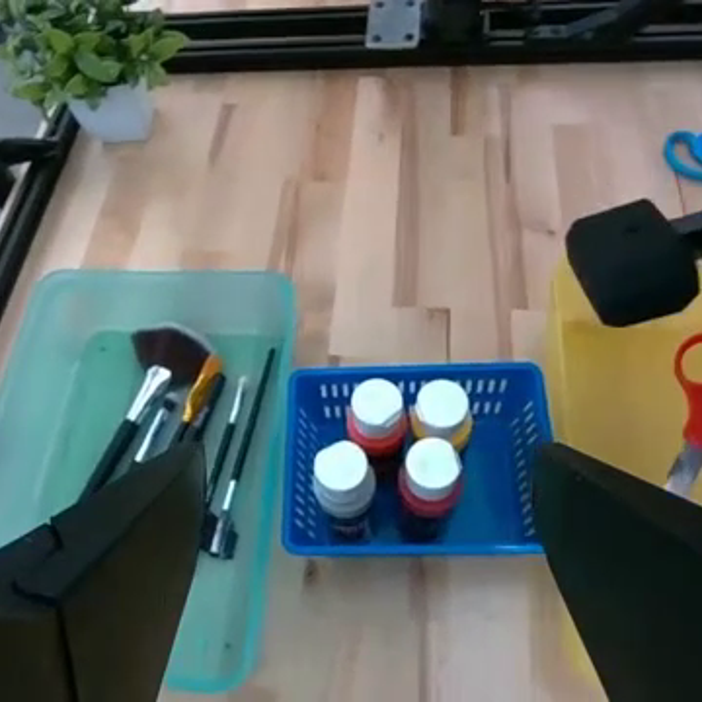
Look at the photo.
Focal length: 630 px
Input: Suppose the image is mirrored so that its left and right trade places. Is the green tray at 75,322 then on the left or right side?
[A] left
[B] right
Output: B
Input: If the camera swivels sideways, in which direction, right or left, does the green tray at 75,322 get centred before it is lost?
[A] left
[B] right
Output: A
